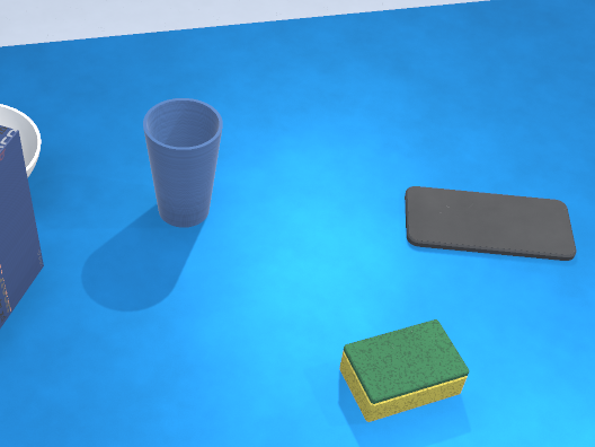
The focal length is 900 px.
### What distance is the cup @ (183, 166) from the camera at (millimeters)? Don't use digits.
seven hundred seventy-nine millimetres

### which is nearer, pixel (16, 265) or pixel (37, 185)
pixel (16, 265)

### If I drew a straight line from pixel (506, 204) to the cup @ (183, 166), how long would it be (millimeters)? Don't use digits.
three hundred twenty-five millimetres

